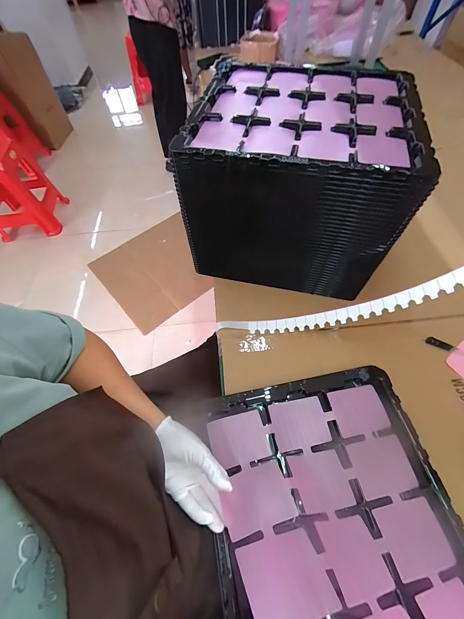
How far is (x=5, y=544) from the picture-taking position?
0.175 meters

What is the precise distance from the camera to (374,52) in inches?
43.58

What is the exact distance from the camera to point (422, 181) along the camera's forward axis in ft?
1.091

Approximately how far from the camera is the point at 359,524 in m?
0.344

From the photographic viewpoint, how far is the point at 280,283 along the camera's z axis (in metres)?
0.592

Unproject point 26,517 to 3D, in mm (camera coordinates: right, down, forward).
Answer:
(-155, 157, 191)

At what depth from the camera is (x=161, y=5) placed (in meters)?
1.048

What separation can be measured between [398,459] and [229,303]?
1.376ft

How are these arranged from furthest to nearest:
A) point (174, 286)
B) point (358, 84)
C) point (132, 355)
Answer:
point (174, 286)
point (132, 355)
point (358, 84)

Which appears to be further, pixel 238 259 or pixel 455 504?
pixel 238 259

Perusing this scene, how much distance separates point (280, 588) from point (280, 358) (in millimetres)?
308

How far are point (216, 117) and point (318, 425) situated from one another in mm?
548

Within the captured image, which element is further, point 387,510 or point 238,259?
point 238,259

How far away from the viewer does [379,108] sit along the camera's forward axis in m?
0.429

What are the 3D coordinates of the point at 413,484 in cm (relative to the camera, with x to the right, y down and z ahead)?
(27.1, 26.0, 37.8)

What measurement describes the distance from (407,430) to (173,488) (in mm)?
371

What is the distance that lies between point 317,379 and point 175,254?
1.368 metres

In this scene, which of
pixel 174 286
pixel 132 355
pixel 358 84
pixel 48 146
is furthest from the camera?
pixel 48 146

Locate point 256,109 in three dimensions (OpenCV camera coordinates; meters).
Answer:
(0.043, -0.348, 0.440)

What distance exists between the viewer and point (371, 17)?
110.1 centimetres

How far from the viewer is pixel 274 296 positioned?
599 mm

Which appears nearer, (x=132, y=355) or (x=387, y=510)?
(x=387, y=510)

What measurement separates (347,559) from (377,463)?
136 millimetres
